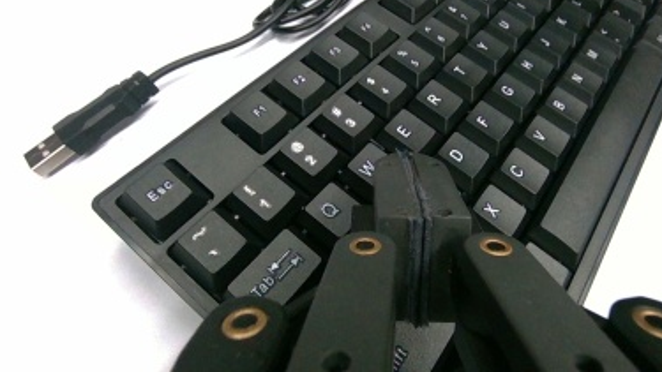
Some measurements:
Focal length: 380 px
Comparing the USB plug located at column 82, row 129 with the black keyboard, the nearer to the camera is the USB plug.
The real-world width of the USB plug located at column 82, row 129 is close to 12 mm.
